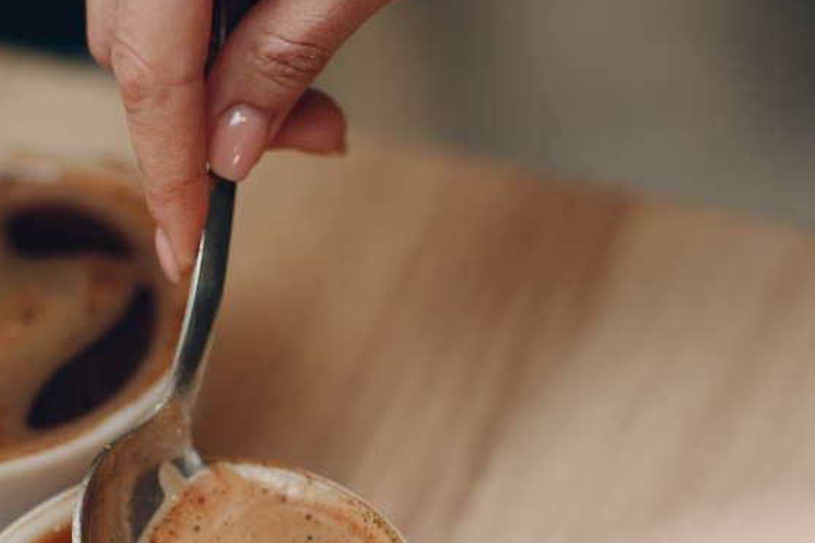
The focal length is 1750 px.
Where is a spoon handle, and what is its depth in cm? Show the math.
Position in the image: (204, 300)
Edge pixels: (184, 405), (228, 182)
Span in the image = √((228 − 184)² + (405 − 182)²) = 227 px
Real span ≈ 4.7 cm
Distance = focal length × real span / span in the image = 1750 × 4.7 / 227 = 36.2 cm
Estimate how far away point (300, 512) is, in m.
0.341
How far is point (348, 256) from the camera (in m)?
0.449
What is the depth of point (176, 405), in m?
0.354
